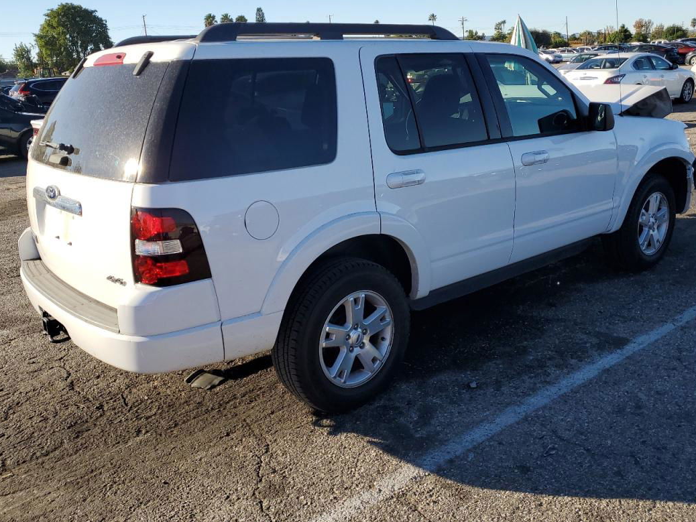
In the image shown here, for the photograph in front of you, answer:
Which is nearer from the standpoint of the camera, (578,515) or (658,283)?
(578,515)

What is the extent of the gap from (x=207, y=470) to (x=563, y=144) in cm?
313

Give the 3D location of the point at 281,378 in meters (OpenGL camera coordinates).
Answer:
(-0.35, -0.61, -3.50)

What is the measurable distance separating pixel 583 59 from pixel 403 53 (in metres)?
26.0

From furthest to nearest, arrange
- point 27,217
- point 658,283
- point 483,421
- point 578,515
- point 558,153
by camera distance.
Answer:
point 27,217 → point 658,283 → point 558,153 → point 483,421 → point 578,515

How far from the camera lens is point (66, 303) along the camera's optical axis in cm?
341

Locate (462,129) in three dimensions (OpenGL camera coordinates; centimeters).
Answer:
(70, 80, -406)

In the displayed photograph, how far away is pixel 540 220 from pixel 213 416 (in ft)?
8.17

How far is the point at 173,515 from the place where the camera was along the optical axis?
2944 mm

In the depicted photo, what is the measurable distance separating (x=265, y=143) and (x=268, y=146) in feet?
0.06

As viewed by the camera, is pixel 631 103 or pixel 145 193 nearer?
pixel 145 193

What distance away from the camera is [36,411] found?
151 inches

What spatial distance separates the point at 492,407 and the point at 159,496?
176cm

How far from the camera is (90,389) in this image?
4.07 m

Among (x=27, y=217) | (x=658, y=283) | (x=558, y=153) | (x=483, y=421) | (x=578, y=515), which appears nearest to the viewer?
(x=578, y=515)

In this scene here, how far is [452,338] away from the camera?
4.56 meters

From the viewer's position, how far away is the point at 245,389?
13.0ft

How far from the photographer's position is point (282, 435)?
349 centimetres

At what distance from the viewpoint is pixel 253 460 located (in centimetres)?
330

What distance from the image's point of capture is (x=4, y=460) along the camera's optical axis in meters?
3.40

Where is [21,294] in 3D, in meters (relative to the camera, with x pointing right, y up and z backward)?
(-2.79, -0.28, -5.80)

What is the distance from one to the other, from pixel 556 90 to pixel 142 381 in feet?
11.2

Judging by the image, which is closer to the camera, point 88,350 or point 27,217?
point 88,350
